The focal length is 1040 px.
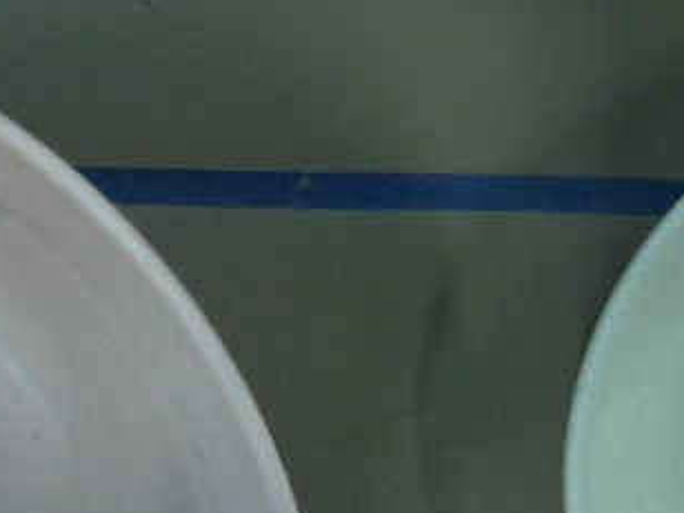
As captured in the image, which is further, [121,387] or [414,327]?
[414,327]

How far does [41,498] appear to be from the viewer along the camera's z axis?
0.194m

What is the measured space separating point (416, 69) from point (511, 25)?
0.028 metres

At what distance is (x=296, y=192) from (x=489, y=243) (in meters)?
0.055

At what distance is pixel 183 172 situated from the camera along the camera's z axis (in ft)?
0.935

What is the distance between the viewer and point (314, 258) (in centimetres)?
29.0

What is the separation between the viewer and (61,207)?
0.592 feet

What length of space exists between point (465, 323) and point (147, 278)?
137 mm

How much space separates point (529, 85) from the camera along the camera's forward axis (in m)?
0.289

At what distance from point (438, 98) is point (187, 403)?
0.450 feet

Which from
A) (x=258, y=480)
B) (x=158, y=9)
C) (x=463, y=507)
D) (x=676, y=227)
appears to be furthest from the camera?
(x=463, y=507)

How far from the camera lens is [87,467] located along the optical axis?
0.631ft

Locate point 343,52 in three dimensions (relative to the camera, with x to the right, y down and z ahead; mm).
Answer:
(0, -55, 285)

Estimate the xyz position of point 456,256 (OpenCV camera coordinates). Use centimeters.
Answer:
(3.1, 0.0, 29.3)

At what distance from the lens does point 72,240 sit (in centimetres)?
18.3

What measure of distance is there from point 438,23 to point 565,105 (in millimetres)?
41

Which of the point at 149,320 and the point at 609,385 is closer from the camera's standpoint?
the point at 149,320

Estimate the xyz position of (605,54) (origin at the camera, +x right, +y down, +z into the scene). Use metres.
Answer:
(0.070, -0.054, 0.290)

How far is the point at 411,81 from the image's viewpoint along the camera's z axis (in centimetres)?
28.7

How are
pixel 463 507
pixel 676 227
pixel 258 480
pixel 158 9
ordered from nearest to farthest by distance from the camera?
pixel 258 480 < pixel 676 227 < pixel 158 9 < pixel 463 507

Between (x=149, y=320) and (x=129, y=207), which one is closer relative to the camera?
(x=149, y=320)

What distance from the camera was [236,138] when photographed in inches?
11.22

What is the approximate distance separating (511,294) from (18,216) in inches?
6.07
